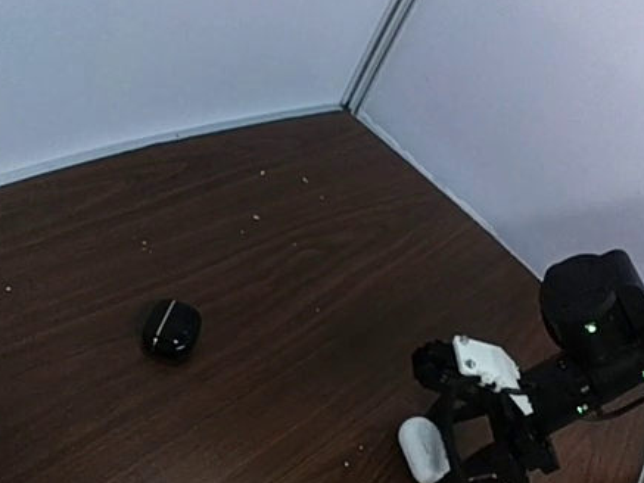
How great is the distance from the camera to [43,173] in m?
0.49

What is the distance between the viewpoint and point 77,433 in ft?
1.06

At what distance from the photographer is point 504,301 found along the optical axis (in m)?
0.62

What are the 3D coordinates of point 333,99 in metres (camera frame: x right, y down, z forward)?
(0.017, -0.254, 0.867)

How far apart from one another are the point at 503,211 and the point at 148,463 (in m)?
0.64

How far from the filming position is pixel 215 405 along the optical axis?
38.3cm

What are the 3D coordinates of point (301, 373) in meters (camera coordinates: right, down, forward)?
(-0.020, 0.117, 0.435)

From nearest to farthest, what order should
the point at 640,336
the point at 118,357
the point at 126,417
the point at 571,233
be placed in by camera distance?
the point at 640,336 → the point at 126,417 → the point at 118,357 → the point at 571,233

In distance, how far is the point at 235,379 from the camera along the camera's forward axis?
1.337ft

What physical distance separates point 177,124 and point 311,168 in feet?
0.63

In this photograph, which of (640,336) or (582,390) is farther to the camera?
(582,390)

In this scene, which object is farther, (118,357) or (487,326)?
(487,326)

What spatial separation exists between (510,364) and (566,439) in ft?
0.69

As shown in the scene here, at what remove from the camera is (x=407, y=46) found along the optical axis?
0.79m

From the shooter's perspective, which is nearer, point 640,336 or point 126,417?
point 640,336

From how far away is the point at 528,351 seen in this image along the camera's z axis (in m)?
0.56

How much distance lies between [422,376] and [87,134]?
0.46 m

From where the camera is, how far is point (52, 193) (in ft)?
1.57

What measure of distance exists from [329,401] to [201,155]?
1.144ft

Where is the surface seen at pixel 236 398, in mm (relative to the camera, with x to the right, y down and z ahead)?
(-73, 129, 395)

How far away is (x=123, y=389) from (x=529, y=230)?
0.63 metres

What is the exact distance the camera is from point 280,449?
0.37 m

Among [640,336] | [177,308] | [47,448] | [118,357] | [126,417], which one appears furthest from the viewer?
[177,308]
